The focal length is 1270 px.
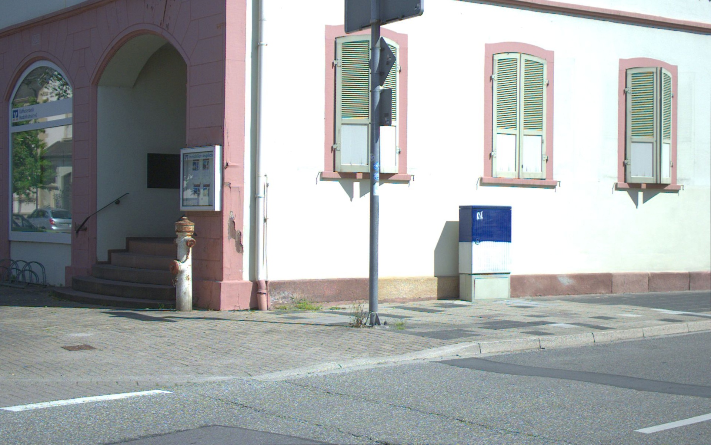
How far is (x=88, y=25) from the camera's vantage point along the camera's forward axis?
20472 millimetres

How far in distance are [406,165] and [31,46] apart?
27.2 feet

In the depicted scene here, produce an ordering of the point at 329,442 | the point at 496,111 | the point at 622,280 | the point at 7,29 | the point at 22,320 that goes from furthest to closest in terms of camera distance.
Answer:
1. the point at 7,29
2. the point at 622,280
3. the point at 496,111
4. the point at 22,320
5. the point at 329,442

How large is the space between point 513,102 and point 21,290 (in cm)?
906

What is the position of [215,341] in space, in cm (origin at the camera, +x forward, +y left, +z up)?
(1364, 148, -132)

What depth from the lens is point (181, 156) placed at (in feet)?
68.3

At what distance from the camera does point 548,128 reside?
1951 cm

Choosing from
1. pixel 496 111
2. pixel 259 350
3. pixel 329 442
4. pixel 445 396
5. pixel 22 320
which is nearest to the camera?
pixel 329 442

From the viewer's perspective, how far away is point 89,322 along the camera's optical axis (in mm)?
15593

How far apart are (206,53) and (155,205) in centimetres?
413

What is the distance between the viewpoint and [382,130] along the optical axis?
57.5ft

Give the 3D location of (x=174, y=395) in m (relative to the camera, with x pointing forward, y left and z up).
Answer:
(10.51, 1.47, -1.45)

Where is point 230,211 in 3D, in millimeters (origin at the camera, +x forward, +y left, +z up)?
(16552, 1603, 82)

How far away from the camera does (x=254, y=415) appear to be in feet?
31.2

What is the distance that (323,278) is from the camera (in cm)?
1727

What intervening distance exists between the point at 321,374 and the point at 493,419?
8.27 ft

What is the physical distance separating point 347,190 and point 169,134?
175 inches

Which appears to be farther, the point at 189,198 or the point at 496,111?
the point at 189,198

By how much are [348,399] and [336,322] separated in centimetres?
511

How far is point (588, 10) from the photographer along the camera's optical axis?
19.9 meters

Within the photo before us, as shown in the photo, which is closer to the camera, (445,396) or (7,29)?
(445,396)

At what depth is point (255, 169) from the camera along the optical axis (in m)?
16.7

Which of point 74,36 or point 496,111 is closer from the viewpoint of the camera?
point 496,111
